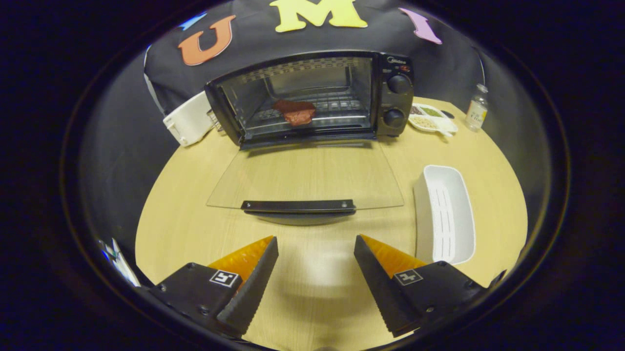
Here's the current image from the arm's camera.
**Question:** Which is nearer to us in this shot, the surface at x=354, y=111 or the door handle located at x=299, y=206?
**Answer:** The door handle located at x=299, y=206, by the look of it.

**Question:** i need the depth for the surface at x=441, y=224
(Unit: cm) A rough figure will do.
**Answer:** It's roughly 15 centimetres from the lens.

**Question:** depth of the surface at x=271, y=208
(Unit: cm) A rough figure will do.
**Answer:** 17 centimetres.

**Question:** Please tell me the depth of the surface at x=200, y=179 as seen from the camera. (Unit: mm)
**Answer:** Approximately 287 millimetres.

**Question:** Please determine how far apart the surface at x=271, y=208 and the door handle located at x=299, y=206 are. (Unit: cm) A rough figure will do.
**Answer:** roughly 3 centimetres

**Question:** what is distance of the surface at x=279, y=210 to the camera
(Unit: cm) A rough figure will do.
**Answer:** Somewhere near 17 centimetres.

